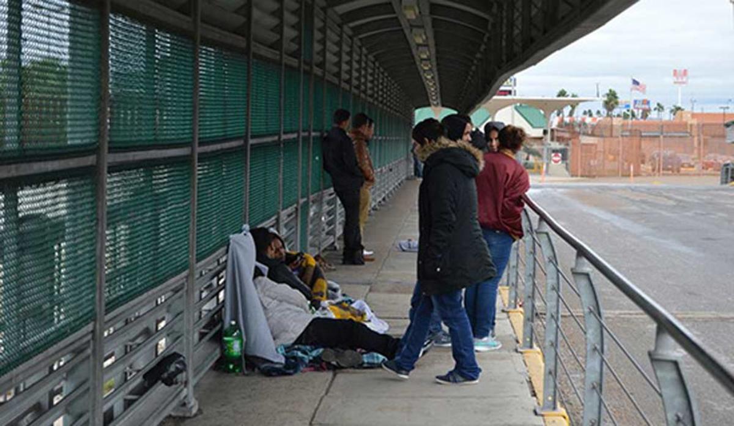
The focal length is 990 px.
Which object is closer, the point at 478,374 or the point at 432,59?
the point at 478,374

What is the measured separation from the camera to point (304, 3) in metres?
9.88

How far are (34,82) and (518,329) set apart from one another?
5.34 metres

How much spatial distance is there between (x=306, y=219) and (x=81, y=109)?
260 inches

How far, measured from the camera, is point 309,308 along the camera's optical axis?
705 centimetres

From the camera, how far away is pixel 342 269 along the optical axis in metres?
11.3

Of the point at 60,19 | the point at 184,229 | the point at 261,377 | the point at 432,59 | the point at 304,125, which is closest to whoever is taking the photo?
the point at 60,19

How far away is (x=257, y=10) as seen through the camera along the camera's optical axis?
296 inches

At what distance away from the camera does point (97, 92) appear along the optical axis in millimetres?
3973

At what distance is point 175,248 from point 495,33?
33.6 feet

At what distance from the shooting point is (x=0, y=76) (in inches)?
122

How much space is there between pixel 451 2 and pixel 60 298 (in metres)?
9.81

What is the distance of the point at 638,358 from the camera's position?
7.86 m

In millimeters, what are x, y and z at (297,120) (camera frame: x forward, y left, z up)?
(9711, 679, 900)

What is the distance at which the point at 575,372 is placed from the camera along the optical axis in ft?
24.6

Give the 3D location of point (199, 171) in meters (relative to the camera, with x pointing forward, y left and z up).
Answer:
(5.82, 0.98, 0.25)

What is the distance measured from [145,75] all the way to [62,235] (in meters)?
1.23

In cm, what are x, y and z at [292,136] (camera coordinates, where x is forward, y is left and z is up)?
(932, 70, 72)

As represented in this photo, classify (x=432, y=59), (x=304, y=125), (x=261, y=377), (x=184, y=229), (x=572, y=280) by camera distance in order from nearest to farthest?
1. (x=184, y=229)
2. (x=261, y=377)
3. (x=304, y=125)
4. (x=572, y=280)
5. (x=432, y=59)

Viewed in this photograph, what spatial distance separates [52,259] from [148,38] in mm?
1513

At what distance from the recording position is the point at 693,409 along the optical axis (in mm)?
2660

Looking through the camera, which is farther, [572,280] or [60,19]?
[572,280]

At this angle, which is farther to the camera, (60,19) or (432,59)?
(432,59)
